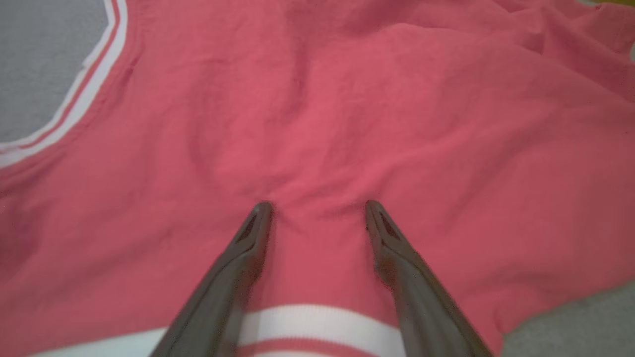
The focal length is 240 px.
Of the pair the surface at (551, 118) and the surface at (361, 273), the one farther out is the surface at (551, 118).
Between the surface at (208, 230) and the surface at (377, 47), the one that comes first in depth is the surface at (208, 230).
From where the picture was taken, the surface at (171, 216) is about 0.097 metres away.
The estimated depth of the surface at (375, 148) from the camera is 0.115 metres.
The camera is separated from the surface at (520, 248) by 0.101 metres.
